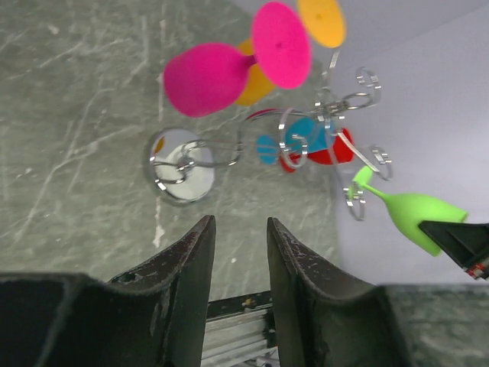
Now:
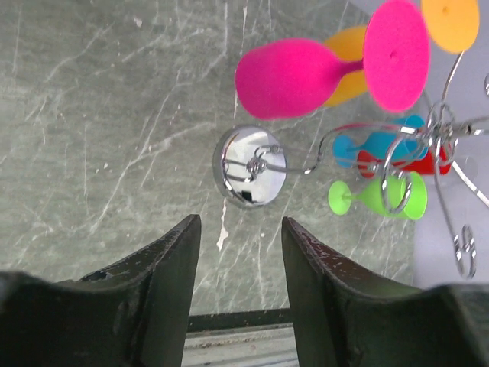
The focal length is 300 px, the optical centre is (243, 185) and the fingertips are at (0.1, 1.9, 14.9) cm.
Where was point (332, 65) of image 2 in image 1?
[240, 60]
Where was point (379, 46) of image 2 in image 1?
[266, 38]
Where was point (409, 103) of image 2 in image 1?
[297, 83]
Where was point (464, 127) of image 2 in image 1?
[342, 103]
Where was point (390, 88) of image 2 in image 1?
[280, 72]
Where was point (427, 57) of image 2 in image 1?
[307, 48]
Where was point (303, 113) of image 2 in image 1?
[224, 107]
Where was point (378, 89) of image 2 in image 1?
[269, 72]
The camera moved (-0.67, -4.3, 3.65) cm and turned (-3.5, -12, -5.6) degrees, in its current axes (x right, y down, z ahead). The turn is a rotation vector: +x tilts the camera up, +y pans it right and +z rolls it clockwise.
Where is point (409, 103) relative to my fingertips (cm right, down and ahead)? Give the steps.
In image 1: (297, 83)
Lens distortion: small
With the camera's turn undone = (297, 83) rotated by (3.5, 12, 5.6) degrees = (379, 64)
Parallax in y = 64 - 103 = -39 px
Pixels from centre = 64 - 185 = -121 px
Depth = (focal length * move down - pixels from centre * move ahead) / parallax = (300 * (-4.3) - (-121) * 3.65) / (-39) = (-1290 - (-441.65)) / (-39) = -848.35 / (-39) = 21.8 cm
Right of the camera = (x - centre x) * depth / focal length = (409 - 243) * 21.8 / 300 = 12.1 cm
Down from the camera = (y - centre y) * depth / focal length = (103 - 185) * 21.8 / 300 = -6.0 cm
From the fingertips = (right, down, depth) - fingertips = (12.1, -6.0, 21.8) - (0.1, 1.9, 14.9) = (12.0, -7.9, 6.9) cm
Is that point where the fingertips would close? no
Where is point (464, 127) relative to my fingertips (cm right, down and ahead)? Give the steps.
In image 1: (342, 103)
Lens distortion: small
With the camera's turn undone = (342, 103) rotated by (3.5, 12, 5.6) degrees = (431, 88)
Parallax in y = 88 - 127 = -39 px
Pixels from centre = 88 - 185 = -97 px
Depth = (focal length * move down - pixels from centre * move ahead) / parallax = (300 * (-4.3) - (-97) * 3.65) / (-39) = (-1290 - (-354.05)) / (-39) = -935.95 / (-39) = 24.0 cm
Right of the camera ~ 18.0 cm
Down from the camera ~ -4.7 cm
From the fingertips = (right, down, depth) - fingertips = (18.0, -4.7, 24.0) - (0.1, 1.9, 14.9) = (17.9, -6.6, 9.1) cm
Is that point where the fingertips would close? no
